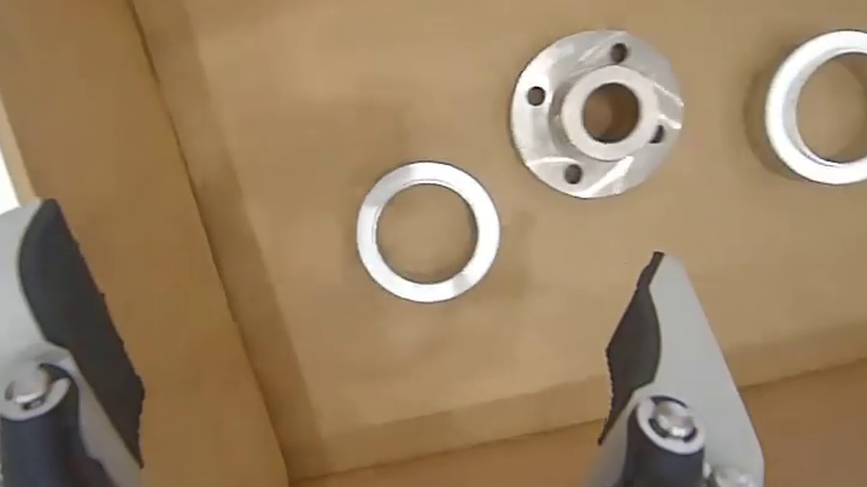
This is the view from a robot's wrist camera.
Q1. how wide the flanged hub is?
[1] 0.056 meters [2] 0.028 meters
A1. [1] 0.056 meters

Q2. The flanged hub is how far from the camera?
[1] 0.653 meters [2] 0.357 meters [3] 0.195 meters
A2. [3] 0.195 meters

